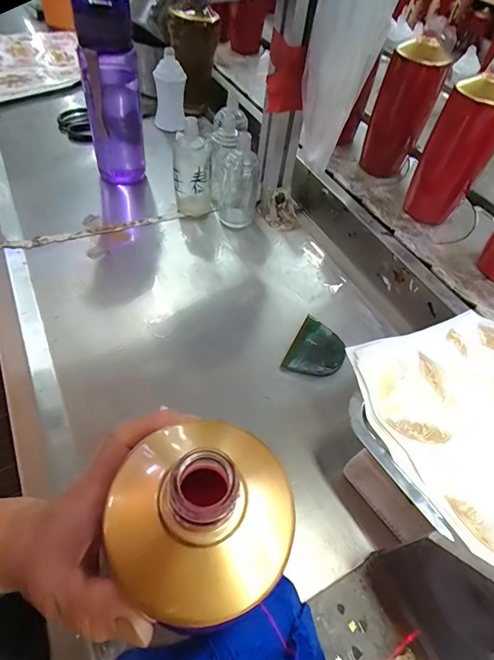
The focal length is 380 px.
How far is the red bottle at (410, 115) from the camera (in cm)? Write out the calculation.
Opposite edges: (430, 37), (376, 177)
Real span ~ 22.6 cm
Span in the image = sqrt((430 - 376)**2 + (177 - 37)**2) = 150 px
Depth = focal length * real span / span in the image = 380 * 22.6 / 150 = 57.3 cm
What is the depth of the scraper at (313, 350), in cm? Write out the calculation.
Opposite edges: (314, 318), (286, 371)
Real span ~ 6.8 cm
Span in the image = sqrt((314 - 286)**2 + (371 - 318)**2) = 60 px
Depth = focal length * real span / span in the image = 380 * 6.8 / 60 = 43.1 cm
